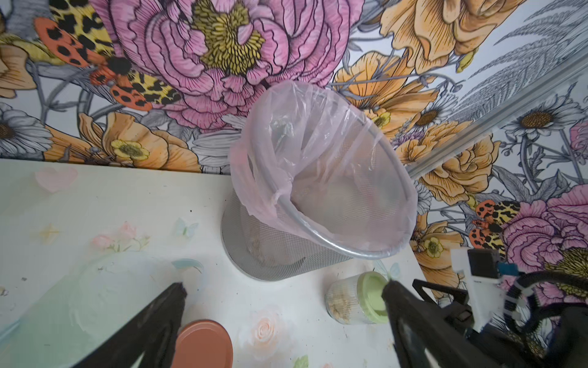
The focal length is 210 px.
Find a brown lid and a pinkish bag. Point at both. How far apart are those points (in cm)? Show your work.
Brown lid: at (203, 343), depth ≈ 25.5 cm
Pinkish bag: at (323, 183), depth ≈ 45.3 cm
Gap across the image ≈ 25.7 cm
Depth gap = 45.3 − 25.5 = 19.8 cm
Total distance = √(gap across the image² + depth gap²) = √(25.7² + 19.8²) = 32.4 cm
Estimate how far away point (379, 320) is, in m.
0.362
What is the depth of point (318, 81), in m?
0.370
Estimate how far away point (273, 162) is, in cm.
21.9
